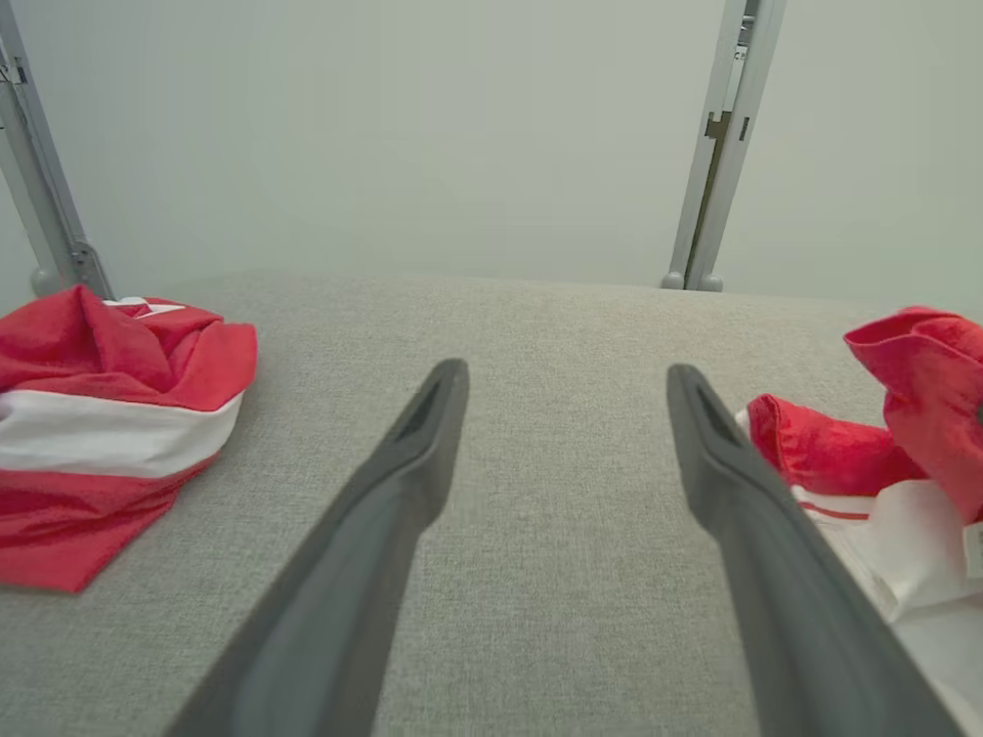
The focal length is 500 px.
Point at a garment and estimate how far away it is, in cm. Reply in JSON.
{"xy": [72, 407], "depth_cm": 19.0}
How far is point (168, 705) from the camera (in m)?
0.166
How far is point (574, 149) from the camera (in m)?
0.773
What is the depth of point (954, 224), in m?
0.852
